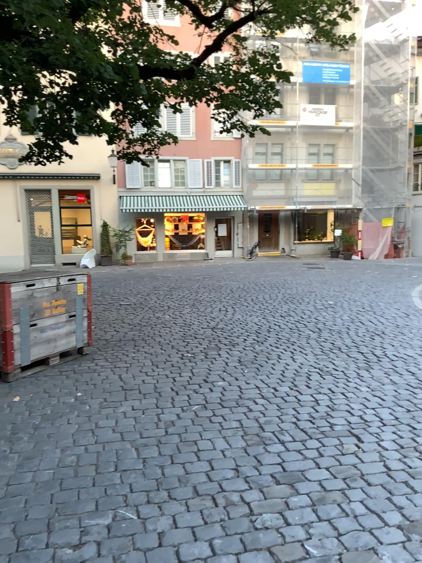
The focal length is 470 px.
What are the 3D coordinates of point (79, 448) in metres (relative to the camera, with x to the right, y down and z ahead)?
(-0.85, 1.13, 3.04)

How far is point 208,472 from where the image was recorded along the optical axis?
273 cm

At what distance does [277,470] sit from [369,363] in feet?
8.25

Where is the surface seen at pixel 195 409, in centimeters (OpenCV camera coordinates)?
(-12, 107, 372)

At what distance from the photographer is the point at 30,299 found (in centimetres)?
466

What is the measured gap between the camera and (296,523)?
7.41 ft

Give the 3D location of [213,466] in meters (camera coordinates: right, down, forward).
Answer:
(0.02, 1.15, 2.81)

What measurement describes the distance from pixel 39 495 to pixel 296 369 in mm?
2871

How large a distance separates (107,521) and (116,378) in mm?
2243

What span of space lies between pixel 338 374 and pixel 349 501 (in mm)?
2221

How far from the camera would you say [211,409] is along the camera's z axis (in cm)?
372

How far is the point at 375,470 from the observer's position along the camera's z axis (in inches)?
108

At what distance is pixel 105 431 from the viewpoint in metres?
3.30

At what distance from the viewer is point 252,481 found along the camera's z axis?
104 inches

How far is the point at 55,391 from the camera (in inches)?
161

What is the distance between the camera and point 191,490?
2547mm
